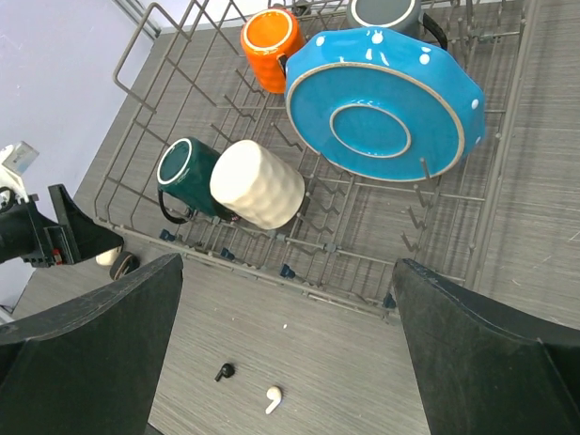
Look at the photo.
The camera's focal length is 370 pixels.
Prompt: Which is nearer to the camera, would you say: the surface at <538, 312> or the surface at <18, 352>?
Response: That would be the surface at <18, 352>.

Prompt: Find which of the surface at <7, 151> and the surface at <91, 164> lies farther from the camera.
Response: That would be the surface at <91, 164>.

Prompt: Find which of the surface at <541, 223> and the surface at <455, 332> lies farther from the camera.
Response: The farther one is the surface at <541, 223>.

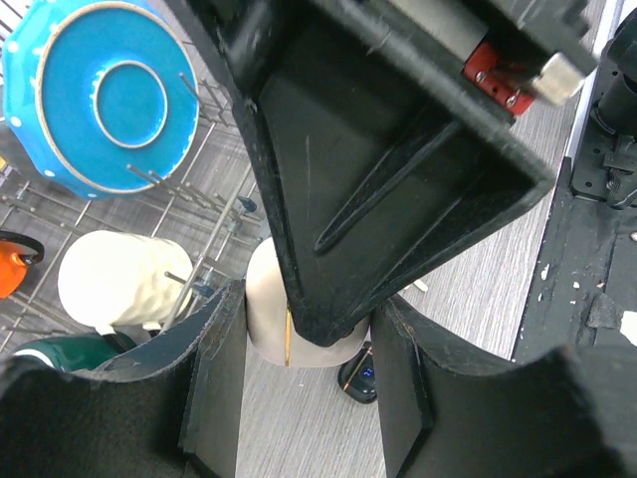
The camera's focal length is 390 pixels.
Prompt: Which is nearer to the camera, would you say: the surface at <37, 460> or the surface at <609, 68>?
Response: That would be the surface at <37, 460>.

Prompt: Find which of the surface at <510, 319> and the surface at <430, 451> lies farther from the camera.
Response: That would be the surface at <510, 319>.

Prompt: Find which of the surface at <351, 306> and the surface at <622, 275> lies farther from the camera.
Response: The farther one is the surface at <622, 275>.

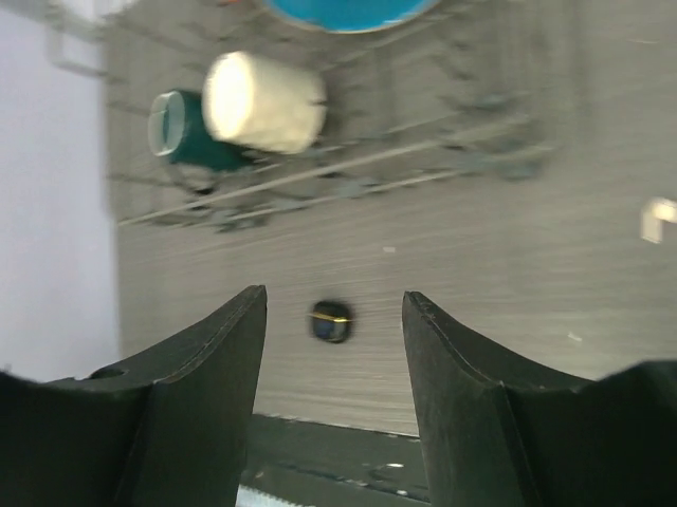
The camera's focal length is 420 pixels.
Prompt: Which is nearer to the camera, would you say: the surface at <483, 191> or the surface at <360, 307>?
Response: That would be the surface at <483, 191>.

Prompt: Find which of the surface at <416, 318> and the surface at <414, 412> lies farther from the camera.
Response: That would be the surface at <414, 412>.

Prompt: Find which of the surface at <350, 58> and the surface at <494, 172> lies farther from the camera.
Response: The farther one is the surface at <350, 58>.

